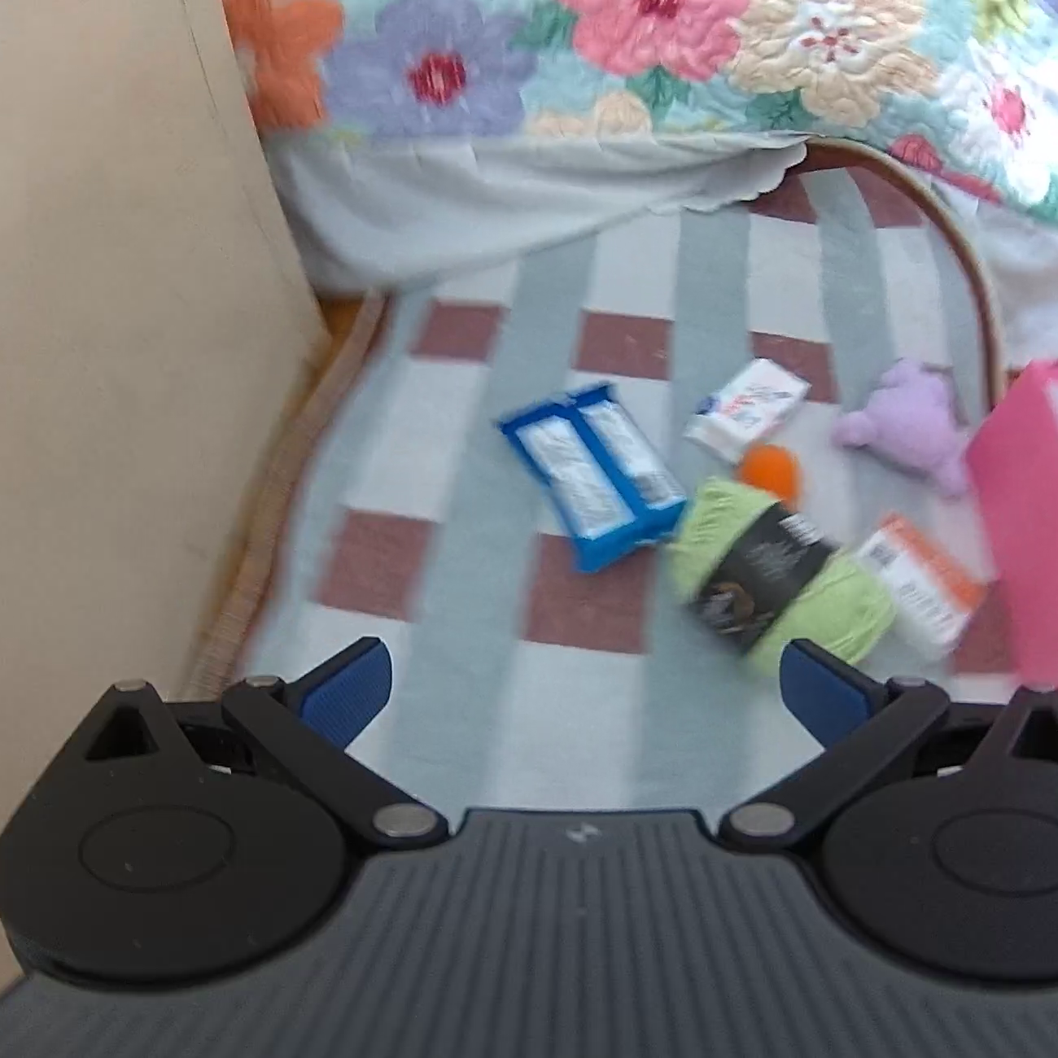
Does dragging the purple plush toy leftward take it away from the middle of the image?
no
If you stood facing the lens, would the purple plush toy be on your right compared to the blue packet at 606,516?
no
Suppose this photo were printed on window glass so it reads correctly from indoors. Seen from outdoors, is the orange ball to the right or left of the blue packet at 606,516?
left
